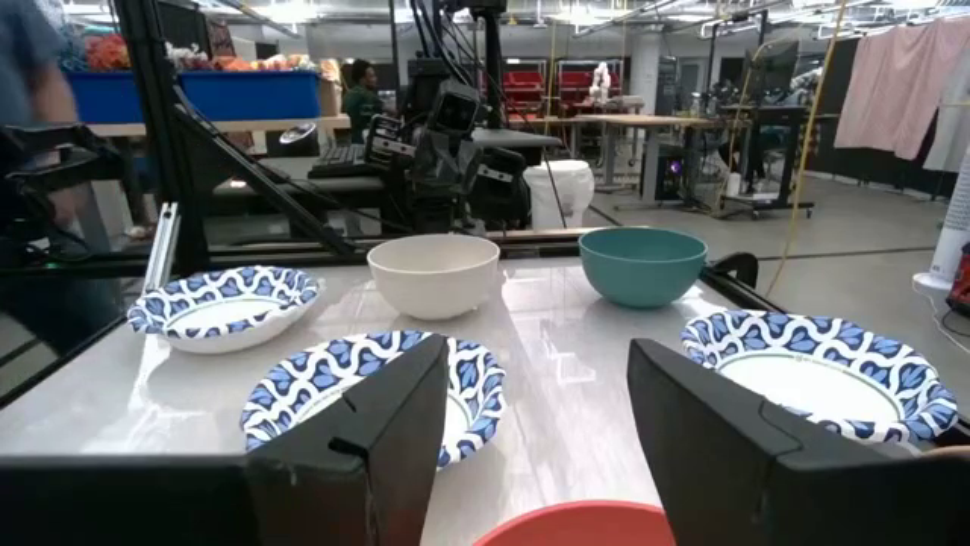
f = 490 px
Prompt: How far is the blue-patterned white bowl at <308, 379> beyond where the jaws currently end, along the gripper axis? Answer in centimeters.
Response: 24.4 centimeters

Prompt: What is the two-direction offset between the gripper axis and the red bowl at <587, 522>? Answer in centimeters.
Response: 3.0 centimeters to the right, 11.5 centimeters down

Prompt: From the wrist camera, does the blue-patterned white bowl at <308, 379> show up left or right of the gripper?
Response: left

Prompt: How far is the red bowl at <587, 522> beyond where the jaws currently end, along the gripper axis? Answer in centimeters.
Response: 6.1 centimeters

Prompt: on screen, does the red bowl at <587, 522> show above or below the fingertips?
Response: below

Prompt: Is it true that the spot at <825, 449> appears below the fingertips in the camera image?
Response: yes

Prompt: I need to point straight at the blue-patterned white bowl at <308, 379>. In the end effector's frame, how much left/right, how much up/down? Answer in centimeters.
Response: 15.9 centimeters to the left, 16.1 centimeters down

